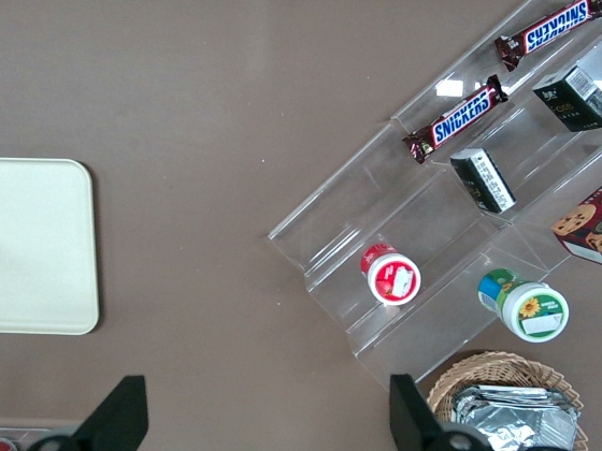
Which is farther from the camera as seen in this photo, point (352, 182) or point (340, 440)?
point (340, 440)

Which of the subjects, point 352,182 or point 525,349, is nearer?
point 352,182

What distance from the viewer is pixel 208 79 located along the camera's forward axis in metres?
0.579

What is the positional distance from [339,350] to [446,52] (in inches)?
17.40

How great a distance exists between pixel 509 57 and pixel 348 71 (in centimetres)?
19.6

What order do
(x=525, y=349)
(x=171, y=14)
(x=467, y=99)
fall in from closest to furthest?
1. (x=467, y=99)
2. (x=171, y=14)
3. (x=525, y=349)

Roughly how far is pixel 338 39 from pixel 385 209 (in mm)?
236

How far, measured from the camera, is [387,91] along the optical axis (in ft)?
1.892

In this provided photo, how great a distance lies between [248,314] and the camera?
2.063 ft

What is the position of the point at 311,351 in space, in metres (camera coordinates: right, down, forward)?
(0.015, 0.189, 0.636)

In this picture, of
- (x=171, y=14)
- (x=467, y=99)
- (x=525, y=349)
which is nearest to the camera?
(x=467, y=99)

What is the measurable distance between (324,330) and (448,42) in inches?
16.98

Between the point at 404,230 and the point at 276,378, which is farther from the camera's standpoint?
the point at 276,378

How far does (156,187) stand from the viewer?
0.604 metres

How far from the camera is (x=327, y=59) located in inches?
22.53

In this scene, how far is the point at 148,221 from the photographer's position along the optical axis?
0.611 metres

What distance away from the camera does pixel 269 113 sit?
1.916 feet

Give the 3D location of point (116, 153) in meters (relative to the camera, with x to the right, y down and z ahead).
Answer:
(-0.257, -0.101, 0.597)

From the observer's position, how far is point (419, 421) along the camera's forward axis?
111mm

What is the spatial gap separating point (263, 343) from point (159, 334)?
0.158m

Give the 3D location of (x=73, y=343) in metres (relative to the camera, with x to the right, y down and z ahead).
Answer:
(-0.345, 0.179, 0.646)

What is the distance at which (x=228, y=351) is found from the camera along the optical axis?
0.640m

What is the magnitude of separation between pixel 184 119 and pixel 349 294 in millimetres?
337
